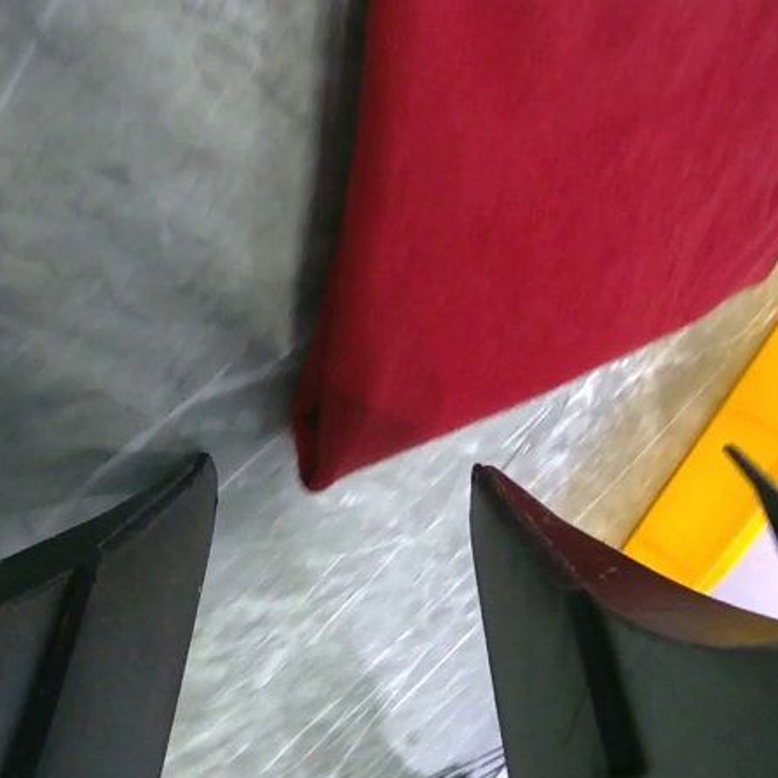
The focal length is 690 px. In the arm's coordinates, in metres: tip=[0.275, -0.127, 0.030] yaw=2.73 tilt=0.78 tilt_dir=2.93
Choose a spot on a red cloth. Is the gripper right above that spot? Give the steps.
Red cloth: at (597, 150)
Where the gripper would land: (286, 431)
Error right in the picture ~ 0.090 m
Error up in the picture ~ 0.046 m
Picture right, in the arm's axes = (cos(yaw), sin(yaw)) = (cos(2.73), sin(2.73)) = (-0.916, 0.400)
Picture up, in the arm's axes = (-sin(yaw), cos(yaw)) = (-0.400, -0.916)
Move = error right * picture right + error up * picture up = 0.090 * (-0.916, 0.400) + 0.046 * (-0.400, -0.916) = (-0.101, -0.006) m
Goal = tip + move = (0.275, -0.127) + (-0.101, -0.006) = (0.174, -0.133) m
Length of the move = sqrt((-0.101)**2 + (-0.006)**2) = 0.101 m
Lined up (within 0.02 m)? 0.101 >= 0.02, so no
